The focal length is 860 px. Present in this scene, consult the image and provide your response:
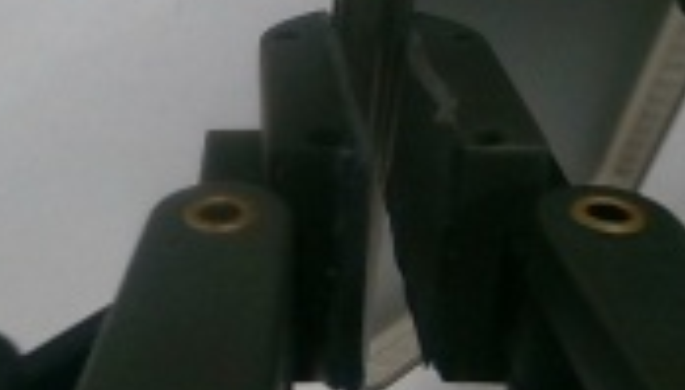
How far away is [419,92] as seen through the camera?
0.095 meters

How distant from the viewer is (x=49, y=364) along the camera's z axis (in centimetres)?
7.1

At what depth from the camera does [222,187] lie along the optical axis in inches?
3.28

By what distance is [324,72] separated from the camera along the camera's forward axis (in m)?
0.101

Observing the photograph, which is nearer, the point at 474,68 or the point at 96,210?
the point at 474,68

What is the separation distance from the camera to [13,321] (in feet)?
0.698

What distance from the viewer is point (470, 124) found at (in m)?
0.087

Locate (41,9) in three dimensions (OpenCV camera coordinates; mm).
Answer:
(-94, -58, 260)

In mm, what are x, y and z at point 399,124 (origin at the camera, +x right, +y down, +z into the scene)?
(6, -8, 99)

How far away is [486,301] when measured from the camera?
89 mm

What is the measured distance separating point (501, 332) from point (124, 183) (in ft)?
0.554

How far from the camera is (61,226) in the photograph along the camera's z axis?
228 millimetres

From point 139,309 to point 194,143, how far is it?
18.6 centimetres

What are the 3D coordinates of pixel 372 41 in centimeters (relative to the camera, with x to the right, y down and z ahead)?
(0.3, -1.8, 10.2)

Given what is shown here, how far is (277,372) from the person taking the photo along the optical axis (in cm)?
6.2

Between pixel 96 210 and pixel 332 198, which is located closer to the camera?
pixel 332 198

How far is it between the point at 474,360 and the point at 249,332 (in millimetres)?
34

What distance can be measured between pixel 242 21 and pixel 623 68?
0.149m

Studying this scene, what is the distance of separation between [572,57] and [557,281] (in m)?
0.082

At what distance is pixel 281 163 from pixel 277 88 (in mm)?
14
